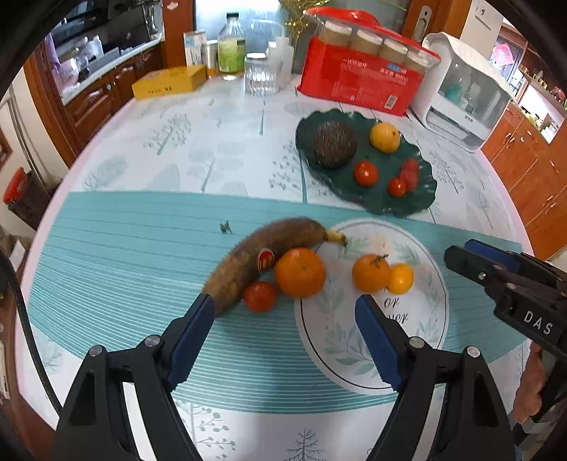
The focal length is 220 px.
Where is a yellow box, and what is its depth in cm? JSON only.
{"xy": [168, 82], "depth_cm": 36.8}
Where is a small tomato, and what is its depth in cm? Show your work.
Location: (259, 296)
Edges: (243, 293), (277, 300)
Size in the image = √((277 - 243)² + (300 - 293)²) = 35 px
Physical size ≈ 3.0 cm
Distance = focal length × physical size / size in the image = 220 × 3.0 / 35 = 18.9 cm
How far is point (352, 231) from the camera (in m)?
0.251
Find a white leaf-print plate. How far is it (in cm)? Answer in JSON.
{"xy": [354, 348], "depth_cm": 18.6}
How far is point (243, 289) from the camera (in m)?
0.182
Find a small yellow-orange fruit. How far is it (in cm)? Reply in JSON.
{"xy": [400, 278], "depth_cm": 19.8}
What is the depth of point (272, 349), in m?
0.180
